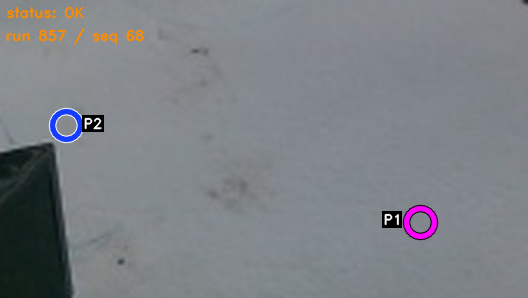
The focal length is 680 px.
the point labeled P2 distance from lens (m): 0.194
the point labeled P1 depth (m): 0.170
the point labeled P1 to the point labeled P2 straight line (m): 0.101
